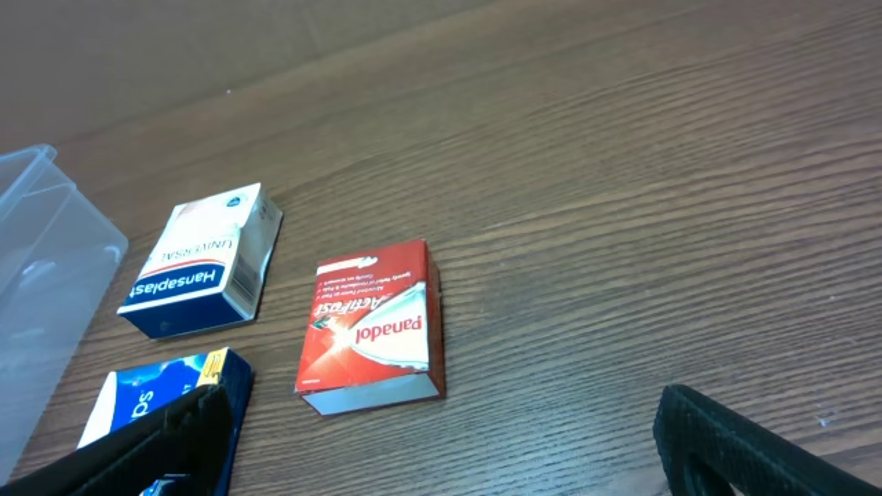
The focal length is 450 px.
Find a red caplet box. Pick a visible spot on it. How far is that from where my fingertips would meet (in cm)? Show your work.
Where the fingertips would meet: pixel (436, 410), depth ~ 9.5 cm
Red caplet box: pixel (372, 358), depth ~ 21.9 cm
Ahead = object depth - fingertip depth = 21.9 - 9.5 = 12.4 cm
Right of the fingertips ~ -3.1 cm
Down from the fingertips ~ 2.0 cm
Straight-line distance = sqrt(ahead**2 + right**2 + down**2) = sqrt(12.4**2 + (-3.1)**2 + 2.0**2) = 12.9 cm
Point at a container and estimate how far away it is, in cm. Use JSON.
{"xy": [62, 243], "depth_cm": 32.8}
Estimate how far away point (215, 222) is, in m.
0.32
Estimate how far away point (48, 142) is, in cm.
61.2
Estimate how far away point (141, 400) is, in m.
0.24
